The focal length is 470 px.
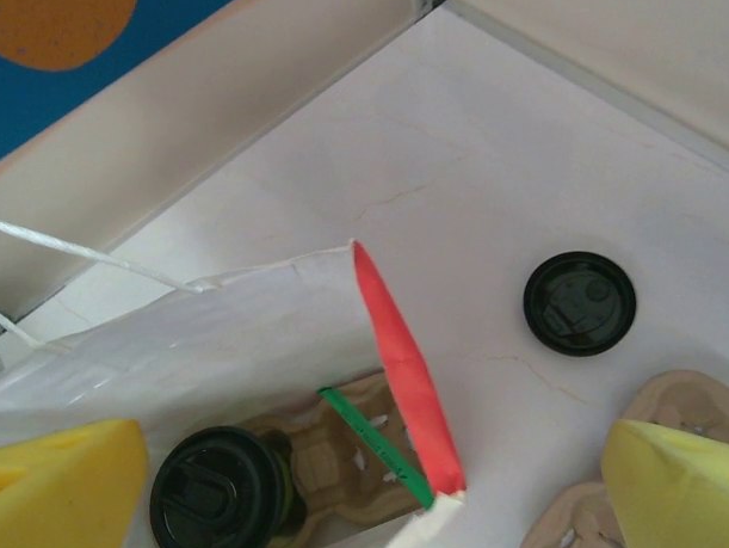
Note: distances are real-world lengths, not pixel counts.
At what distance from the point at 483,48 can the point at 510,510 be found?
0.530 m

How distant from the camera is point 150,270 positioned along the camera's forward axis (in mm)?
541

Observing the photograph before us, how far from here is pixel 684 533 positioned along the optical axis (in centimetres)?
7.1

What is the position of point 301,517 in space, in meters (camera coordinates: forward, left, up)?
(0.359, 0.049, -0.188)

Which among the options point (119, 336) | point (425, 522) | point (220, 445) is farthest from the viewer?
point (220, 445)

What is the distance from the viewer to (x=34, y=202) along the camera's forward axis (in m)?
0.516

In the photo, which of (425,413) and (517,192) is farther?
(517,192)

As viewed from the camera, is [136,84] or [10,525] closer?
[10,525]

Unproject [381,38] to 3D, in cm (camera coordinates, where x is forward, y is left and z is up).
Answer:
(68.6, -2.5, 34.5)

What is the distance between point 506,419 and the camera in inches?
15.90

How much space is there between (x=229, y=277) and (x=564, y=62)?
53.7 centimetres

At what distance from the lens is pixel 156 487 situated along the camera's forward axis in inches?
11.74

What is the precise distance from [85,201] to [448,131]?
1.431 feet

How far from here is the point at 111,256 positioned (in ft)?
1.844

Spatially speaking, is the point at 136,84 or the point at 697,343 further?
the point at 136,84

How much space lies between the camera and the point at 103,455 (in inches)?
3.22

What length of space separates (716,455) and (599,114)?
536 mm

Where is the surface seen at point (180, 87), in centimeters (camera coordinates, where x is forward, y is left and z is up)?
(54.2, 21.3, 21.6)

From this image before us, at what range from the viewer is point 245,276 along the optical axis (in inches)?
8.28

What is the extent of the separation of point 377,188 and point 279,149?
0.143m

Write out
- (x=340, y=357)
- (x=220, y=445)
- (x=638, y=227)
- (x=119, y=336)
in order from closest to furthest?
1. (x=119, y=336)
2. (x=220, y=445)
3. (x=340, y=357)
4. (x=638, y=227)

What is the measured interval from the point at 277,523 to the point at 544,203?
1.268 ft

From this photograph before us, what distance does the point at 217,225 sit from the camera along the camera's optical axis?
0.551m
